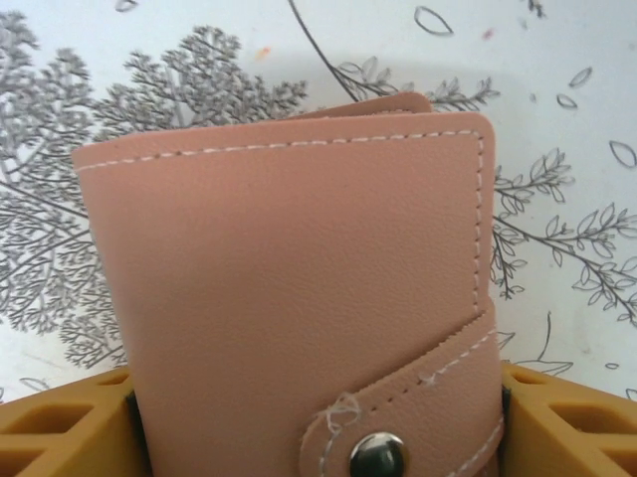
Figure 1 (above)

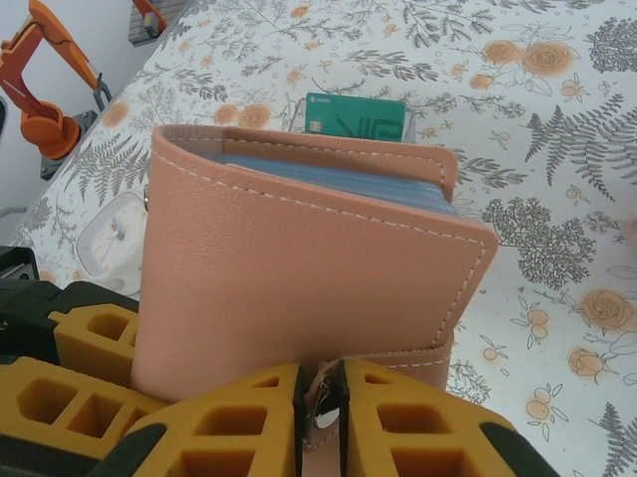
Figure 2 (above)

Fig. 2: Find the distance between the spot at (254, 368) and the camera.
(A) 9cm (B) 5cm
(A)

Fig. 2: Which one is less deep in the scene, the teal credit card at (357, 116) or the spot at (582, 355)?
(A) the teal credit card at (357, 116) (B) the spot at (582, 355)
(B)

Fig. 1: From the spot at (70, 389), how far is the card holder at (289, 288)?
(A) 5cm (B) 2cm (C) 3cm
(A)

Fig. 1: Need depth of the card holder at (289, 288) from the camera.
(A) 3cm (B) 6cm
(B)

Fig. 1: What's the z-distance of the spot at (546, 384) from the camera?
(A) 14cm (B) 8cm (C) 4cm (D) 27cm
(B)

